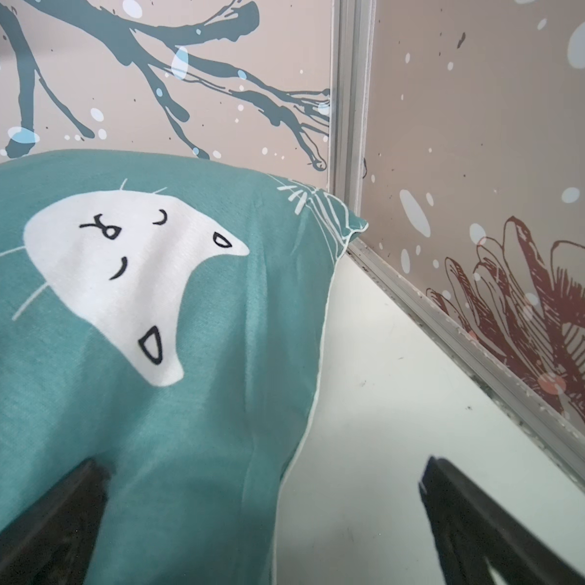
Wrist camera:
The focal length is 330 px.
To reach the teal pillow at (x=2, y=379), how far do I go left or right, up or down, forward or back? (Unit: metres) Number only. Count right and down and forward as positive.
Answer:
-0.073, -0.026, 0.008
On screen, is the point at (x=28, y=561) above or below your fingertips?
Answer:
below
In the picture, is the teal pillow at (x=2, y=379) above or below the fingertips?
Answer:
above
